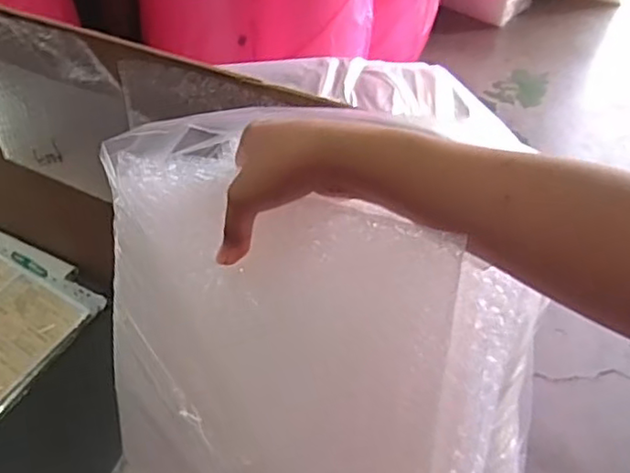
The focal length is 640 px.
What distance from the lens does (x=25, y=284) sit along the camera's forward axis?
98.7 centimetres

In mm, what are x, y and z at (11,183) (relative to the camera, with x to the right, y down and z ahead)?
(-479, -84, 980)

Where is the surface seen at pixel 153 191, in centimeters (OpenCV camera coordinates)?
(-10.8, -3.0, 42.1)

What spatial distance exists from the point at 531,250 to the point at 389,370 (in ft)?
0.331

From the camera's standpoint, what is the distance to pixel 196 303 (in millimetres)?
411

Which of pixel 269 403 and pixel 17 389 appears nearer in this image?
pixel 269 403

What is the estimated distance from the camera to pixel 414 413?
34.0 cm

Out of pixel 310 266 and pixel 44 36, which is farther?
pixel 44 36

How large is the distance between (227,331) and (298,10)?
1.387 metres

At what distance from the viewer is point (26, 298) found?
3.183 ft

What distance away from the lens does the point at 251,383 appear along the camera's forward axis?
382 millimetres

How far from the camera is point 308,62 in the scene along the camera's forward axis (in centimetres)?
120.0

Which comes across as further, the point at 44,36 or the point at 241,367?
the point at 44,36

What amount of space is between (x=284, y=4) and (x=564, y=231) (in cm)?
146.3

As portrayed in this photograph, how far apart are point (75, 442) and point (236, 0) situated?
1.162 m

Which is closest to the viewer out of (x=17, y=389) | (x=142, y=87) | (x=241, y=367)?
(x=241, y=367)

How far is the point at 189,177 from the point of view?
1.361ft

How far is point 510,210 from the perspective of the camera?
0.291m

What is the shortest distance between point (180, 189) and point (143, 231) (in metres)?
0.040

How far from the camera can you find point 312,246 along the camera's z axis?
0.367 m

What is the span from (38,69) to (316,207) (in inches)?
20.31

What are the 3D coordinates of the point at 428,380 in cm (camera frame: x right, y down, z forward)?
(5.6, 7.2, 33.3)

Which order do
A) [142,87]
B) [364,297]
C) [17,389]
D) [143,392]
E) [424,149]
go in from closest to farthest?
[424,149], [364,297], [143,392], [142,87], [17,389]
